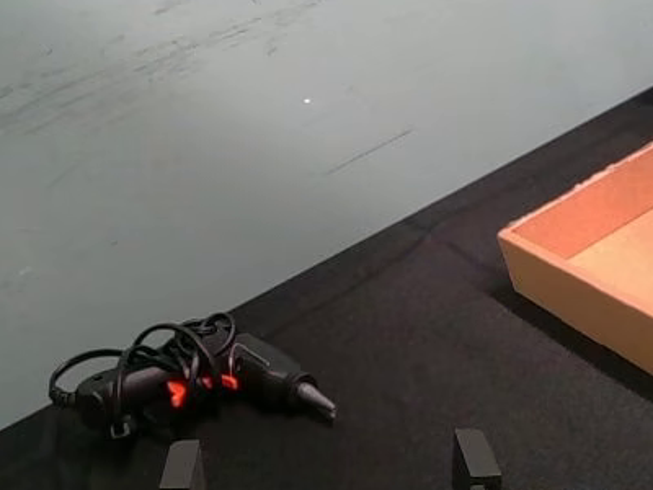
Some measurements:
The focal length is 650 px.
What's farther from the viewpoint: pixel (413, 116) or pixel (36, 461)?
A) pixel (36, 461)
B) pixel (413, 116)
B) pixel (413, 116)
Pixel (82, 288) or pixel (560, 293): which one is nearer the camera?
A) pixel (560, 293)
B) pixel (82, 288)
A) pixel (560, 293)
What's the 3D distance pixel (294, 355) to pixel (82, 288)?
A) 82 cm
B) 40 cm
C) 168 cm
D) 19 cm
B) 40 cm
